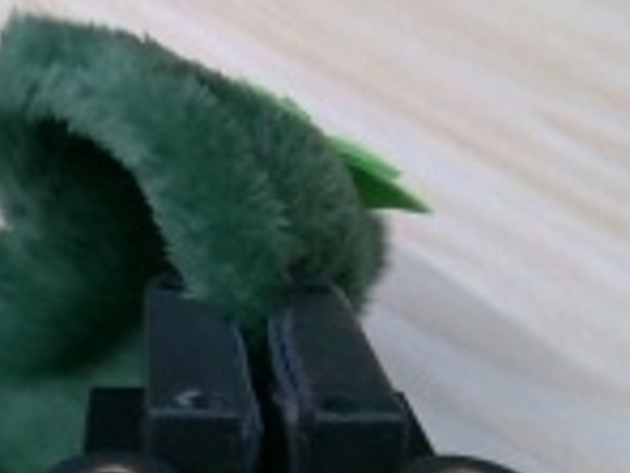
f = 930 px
Looking through the camera, the green cloth at pixel (180,172) is about 9.6 centimetres away.
The photo places the surface at (406,347) at a depth of 20.5 centimetres.
The direct distance between the green cloth at pixel (180,172) and the surface at (512,274) works out to 13.4 centimetres.
Comparing the surface at (338,279) with the surface at (244,381), the object at greater depth is the surface at (338,279).
The 3D distance between the surface at (40,381) and the surface at (619,164) comes to 14.8 centimetres.
Between the surface at (512,274) and the surface at (40,381), the one lying at greater depth is the surface at (512,274).
Along the camera's viewing axis, the surface at (300,321) is 9.1 centimetres out.
